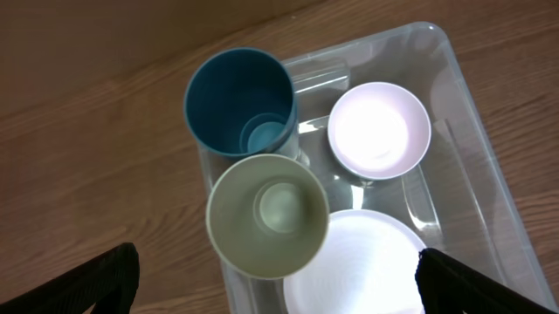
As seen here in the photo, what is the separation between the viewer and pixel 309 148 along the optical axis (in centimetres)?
41.9

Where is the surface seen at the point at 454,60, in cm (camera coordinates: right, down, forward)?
(17.3, -9.7, 28.0)

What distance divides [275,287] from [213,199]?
235 mm

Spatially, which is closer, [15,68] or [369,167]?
[369,167]

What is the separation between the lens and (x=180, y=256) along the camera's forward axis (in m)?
0.419

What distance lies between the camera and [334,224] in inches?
14.29

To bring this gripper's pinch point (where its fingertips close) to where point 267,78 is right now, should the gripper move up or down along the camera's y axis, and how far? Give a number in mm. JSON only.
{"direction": "up", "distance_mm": 108}

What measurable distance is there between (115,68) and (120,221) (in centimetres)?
25.1

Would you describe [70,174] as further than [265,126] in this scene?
Yes

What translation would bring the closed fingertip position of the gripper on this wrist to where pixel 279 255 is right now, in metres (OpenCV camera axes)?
(-0.001, 0.049, 0.145)

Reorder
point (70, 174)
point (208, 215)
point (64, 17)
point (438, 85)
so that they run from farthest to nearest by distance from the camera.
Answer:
1. point (70, 174)
2. point (64, 17)
3. point (438, 85)
4. point (208, 215)

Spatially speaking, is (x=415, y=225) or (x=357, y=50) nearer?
(x=357, y=50)

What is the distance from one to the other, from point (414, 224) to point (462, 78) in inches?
7.86

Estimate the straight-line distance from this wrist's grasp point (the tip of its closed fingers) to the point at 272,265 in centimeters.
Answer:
14.0

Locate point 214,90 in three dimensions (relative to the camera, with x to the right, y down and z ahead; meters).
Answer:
(-0.061, -0.062, 0.258)

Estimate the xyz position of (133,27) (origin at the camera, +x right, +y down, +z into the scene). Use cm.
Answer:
(-20.8, -18.4, 39.6)

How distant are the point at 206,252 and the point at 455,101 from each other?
37.0 cm

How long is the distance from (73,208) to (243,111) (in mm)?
351

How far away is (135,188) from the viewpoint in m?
0.448

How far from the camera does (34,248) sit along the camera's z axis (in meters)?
0.454

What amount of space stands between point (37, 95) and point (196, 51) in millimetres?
280

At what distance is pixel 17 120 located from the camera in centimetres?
50.1

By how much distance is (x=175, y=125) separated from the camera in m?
0.458

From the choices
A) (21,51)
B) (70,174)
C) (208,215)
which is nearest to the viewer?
(208,215)

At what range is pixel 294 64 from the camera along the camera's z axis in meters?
0.299

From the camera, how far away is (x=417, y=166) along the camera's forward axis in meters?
0.394

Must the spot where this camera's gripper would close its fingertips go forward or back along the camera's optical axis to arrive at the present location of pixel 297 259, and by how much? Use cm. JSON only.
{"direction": "forward", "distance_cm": 12.2}
